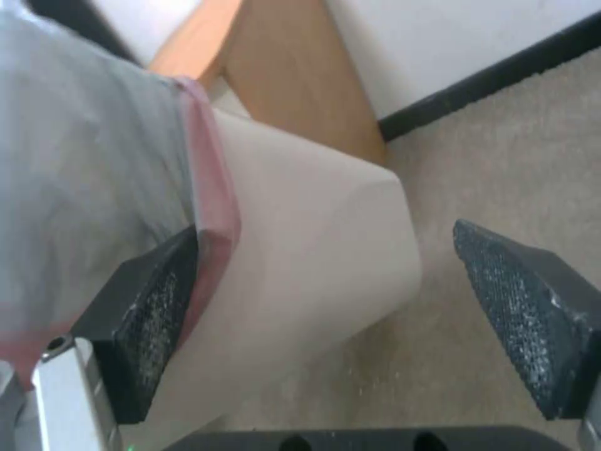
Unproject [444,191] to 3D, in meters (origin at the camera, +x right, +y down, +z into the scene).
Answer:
(0.297, -0.055, 0.624)

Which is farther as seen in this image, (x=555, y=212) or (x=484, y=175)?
(x=484, y=175)

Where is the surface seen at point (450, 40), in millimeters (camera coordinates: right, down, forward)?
(303, -283, 606)

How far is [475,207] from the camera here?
1.869 feet

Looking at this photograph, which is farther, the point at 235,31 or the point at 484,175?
the point at 484,175

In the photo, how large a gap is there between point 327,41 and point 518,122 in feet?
1.287

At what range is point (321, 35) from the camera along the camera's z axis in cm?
56.5

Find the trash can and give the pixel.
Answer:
[301, 252]

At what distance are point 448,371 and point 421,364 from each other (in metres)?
0.043

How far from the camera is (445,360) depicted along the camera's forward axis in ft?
1.608

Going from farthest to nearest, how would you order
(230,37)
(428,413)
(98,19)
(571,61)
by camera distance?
1. (98,19)
2. (571,61)
3. (428,413)
4. (230,37)

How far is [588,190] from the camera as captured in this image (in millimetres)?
469

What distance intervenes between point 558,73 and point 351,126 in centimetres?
40.0

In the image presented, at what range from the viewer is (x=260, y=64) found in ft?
1.319

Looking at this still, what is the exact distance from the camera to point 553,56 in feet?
1.884

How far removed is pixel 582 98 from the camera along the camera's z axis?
0.530 meters

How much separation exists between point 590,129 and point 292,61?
50.6 cm

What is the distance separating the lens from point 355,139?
63.2 cm
